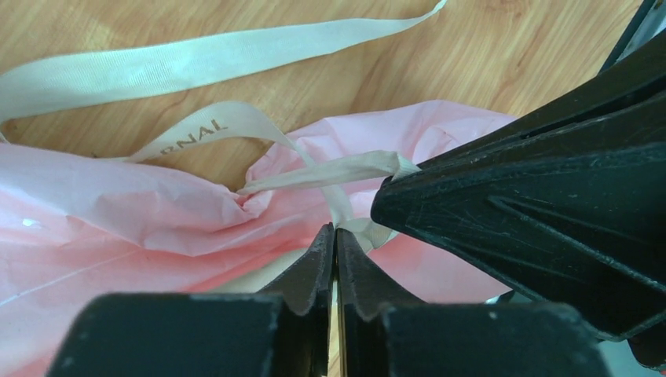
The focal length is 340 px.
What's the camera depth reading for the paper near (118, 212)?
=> 13.2 centimetres, roughly.
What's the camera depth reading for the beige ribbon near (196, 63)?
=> 18.6 centimetres, roughly.
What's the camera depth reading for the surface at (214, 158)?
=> 19.8 centimetres, roughly.
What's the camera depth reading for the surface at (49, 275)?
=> 13.8 centimetres, roughly.
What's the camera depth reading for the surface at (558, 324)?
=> 3.3 centimetres, roughly.
